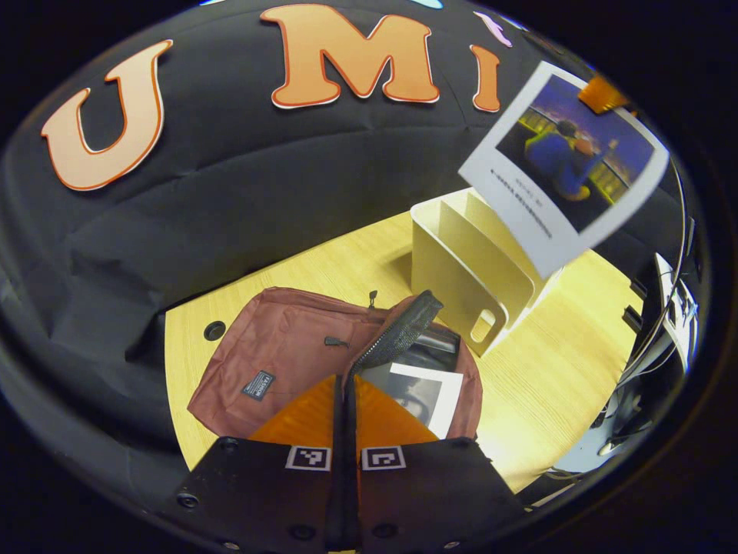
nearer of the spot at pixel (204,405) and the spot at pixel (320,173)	the spot at pixel (204,405)
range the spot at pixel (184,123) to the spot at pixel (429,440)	47 centimeters
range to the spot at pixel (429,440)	7 centimeters
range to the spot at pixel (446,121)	46 centimeters
